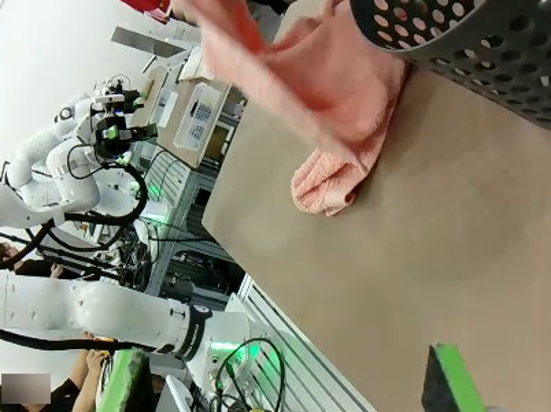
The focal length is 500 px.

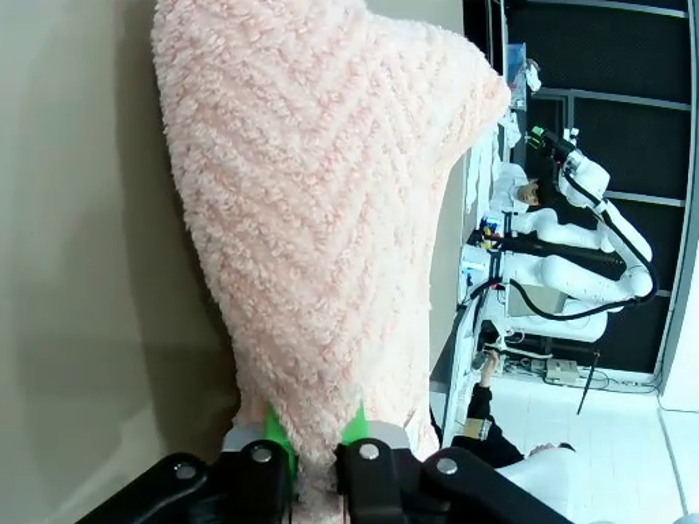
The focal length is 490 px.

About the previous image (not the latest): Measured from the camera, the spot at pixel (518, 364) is 373 millimeters away.
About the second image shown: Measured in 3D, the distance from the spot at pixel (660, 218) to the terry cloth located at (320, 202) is 4953 millimeters.
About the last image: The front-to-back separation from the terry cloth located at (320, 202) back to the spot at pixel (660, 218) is 3944 millimeters.
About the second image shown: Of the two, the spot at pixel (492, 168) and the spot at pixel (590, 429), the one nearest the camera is the spot at pixel (492, 168).
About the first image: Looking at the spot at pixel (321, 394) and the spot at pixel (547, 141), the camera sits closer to the spot at pixel (547, 141).
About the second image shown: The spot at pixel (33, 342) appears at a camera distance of 99 millimeters.
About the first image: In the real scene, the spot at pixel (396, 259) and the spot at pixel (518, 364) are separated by 211 millimeters, point to point.
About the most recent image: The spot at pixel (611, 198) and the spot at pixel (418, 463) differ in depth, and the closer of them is the spot at pixel (418, 463).
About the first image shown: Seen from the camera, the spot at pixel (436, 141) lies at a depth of 563 millimeters.
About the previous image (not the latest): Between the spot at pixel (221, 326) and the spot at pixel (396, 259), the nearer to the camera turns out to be the spot at pixel (396, 259).
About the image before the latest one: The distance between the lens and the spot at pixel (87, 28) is 3510 millimeters.
